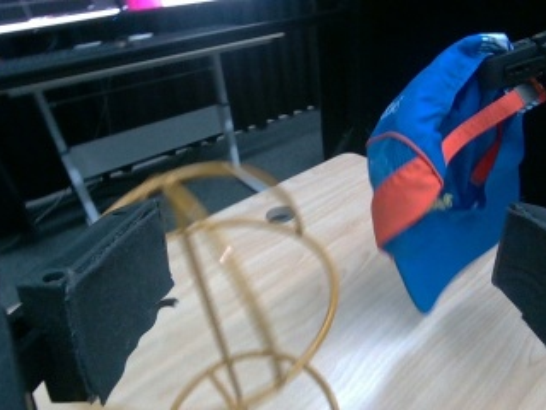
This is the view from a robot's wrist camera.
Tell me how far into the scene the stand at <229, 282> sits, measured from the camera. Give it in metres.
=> 0.497 m
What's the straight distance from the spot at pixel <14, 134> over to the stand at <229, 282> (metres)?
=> 1.604 m
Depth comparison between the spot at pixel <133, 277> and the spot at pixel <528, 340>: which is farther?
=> the spot at pixel <528, 340>
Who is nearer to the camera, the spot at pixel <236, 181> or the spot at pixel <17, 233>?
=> the spot at pixel <17, 233>
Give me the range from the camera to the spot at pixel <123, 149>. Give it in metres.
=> 1.786 m
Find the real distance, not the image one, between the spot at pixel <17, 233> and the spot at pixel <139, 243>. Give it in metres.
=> 1.886 m
